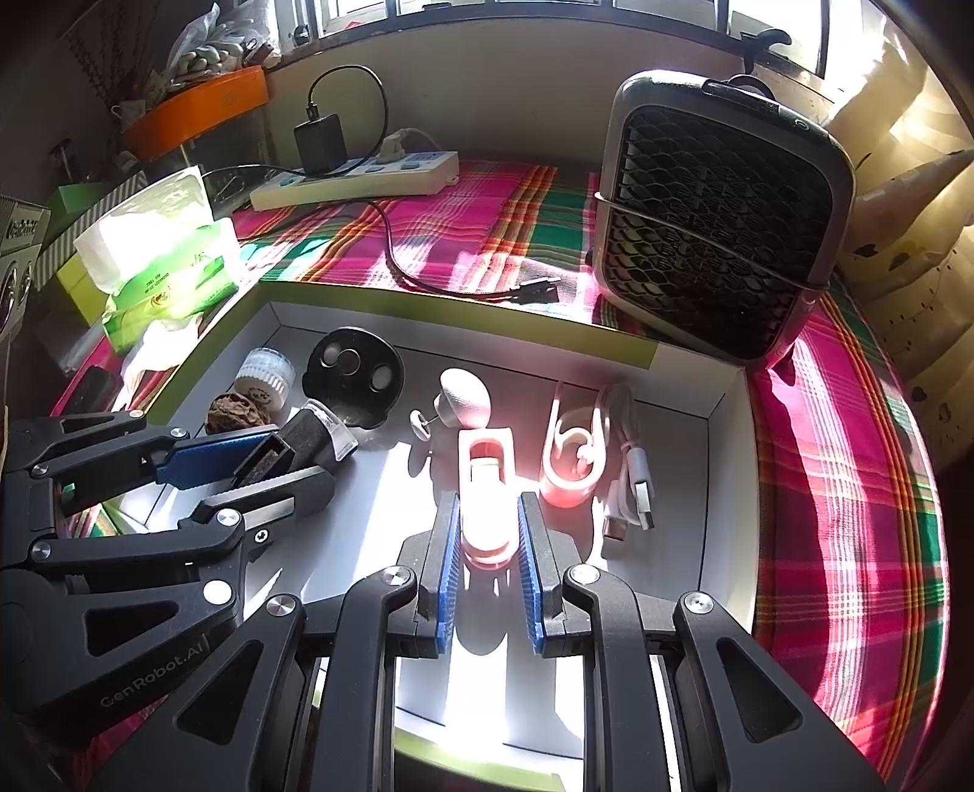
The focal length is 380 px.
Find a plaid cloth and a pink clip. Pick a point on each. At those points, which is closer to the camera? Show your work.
Plaid cloth: pixel (529, 221), depth ~ 26.7 cm
Pink clip: pixel (488, 499), depth ~ 11.0 cm
Depths: 11.0 < 26.7
Closer to the camera: pink clip
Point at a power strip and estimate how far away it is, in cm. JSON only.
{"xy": [427, 172], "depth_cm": 29.3}
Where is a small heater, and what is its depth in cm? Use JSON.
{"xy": [725, 196], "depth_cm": 10.8}
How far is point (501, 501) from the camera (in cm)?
11.0
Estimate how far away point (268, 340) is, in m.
0.193
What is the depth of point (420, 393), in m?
0.163
